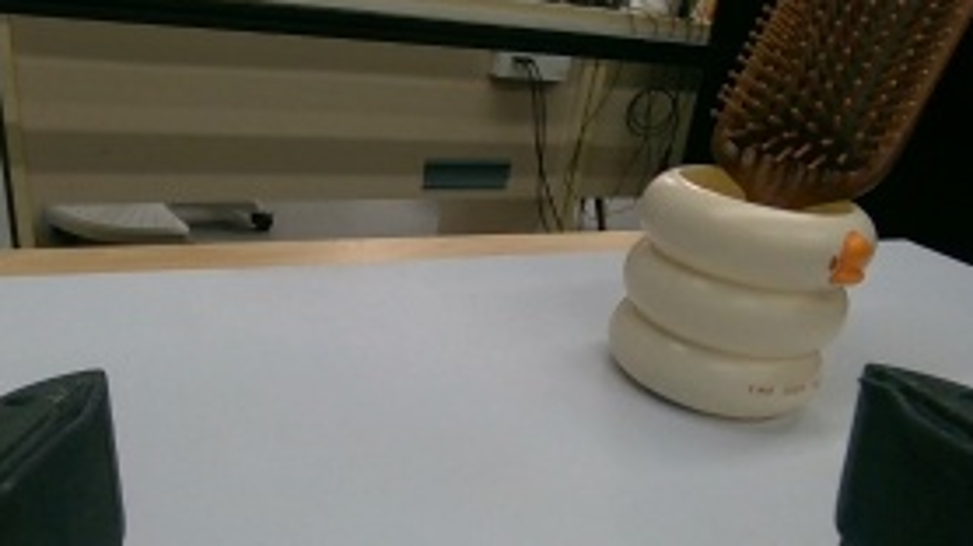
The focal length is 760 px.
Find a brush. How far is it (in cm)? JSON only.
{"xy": [859, 26], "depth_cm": 33.2}
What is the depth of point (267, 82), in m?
1.410
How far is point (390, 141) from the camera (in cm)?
156.8
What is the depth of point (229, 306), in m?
0.402
